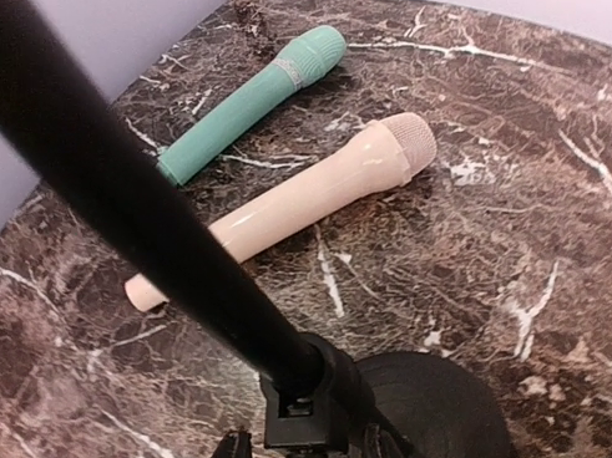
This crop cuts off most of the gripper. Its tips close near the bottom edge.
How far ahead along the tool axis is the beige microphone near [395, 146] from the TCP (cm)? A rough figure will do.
20 centimeters
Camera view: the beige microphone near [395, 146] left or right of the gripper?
Right
